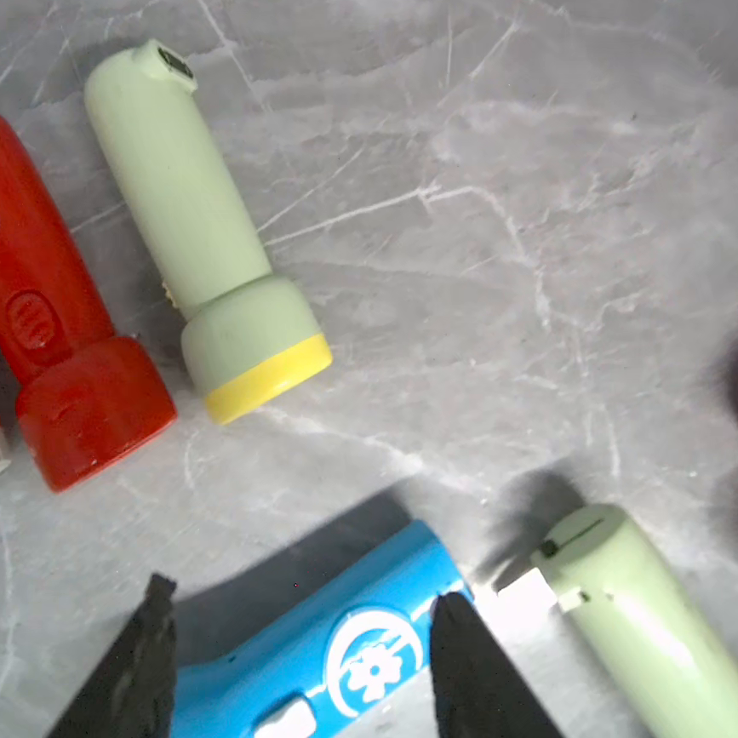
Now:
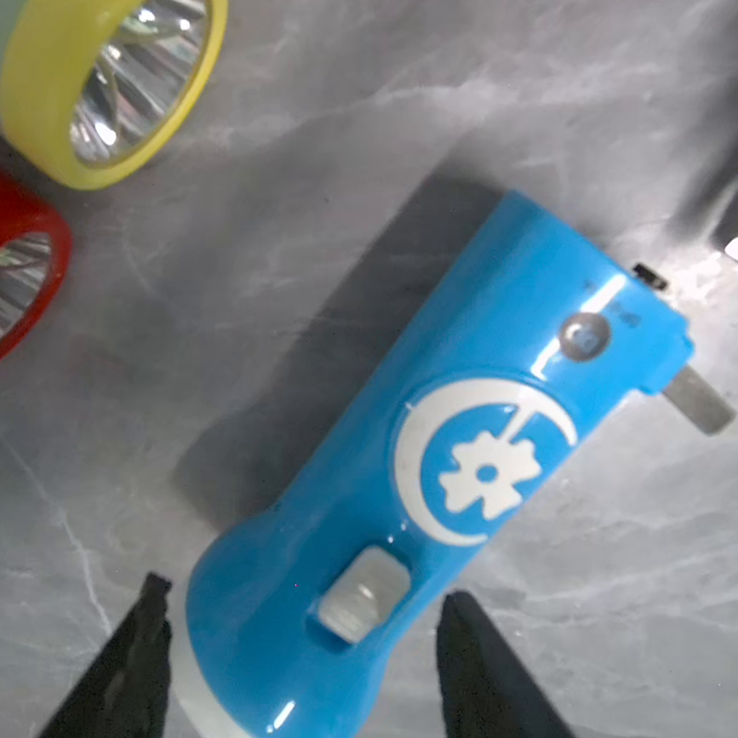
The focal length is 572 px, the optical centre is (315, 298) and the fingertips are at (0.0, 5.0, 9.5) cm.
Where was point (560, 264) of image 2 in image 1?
[441, 567]
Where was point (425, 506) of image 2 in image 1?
[337, 681]
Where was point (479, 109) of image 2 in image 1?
[412, 469]
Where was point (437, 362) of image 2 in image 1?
[369, 597]
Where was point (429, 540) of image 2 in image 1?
[331, 705]
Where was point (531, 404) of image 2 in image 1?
[408, 636]
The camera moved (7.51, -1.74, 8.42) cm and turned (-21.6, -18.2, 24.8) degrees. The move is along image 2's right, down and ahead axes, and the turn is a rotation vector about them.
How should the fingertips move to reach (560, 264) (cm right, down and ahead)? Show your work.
Same point in image 1: (441, 567)
Lens distortion: small
Corrected for the turn = (441, 567) rotated by (21.6, 18.2, -24.8) degrees = (696, 238)
Shift in x = 696 - 560 = 136 px
Pixels from centre = 696 - 315 = 381 px
Depth = (focal length × move right - pixels from centre × move ahead) / shift = (572 × 7.51 - 381 × 8.42) / 136 = (4295.72 - 3208.02) / 136 = 1087.7 / 136 = 8.0 cm
Right of the camera = (x - centre x) × depth / focal length = (560 - 315) × 8.0 / 572 = 3.4 cm
Down from the camera = (y - centre y) × depth / focal length = (264 - 298) × 8.0 / 572 = -0.5 cm
From the fingertips = (right, down, depth) - fingertips = (3.4, -0.5, 8.0) - (0.0, 5.0, 9.5) = (3.4, -5.5, -1.5) cm
Between the fingers? no
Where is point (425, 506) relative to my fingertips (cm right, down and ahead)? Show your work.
Same point in image 1: (337, 681)
Lens distortion: small
Corrected for the turn = (337, 681) rotated by (21.6, 18.2, -24.8) degrees = (616, 370)
Shift in x = 616 - 425 = 191 px
Pixels from centre = 616 - 315 = 301 px
Depth = (focal length × move right - pixels from centre × move ahead) / shift = (572 × 7.51 - 301 × 8.42) / 191 = (4295.72 - 2534.42) / 191 = 1761.3 / 191 = 9.2 cm
Right of the camera ≈ 1.8 cm
Down from the camera ≈ 3.2 cm
From the fingertips = (right, down, depth) - fingertips = (1.8, 3.2, 9.2) - (0.0, 5.0, 9.5) = (1.8, -1.8, -0.3) cm
Between the fingers? maybe
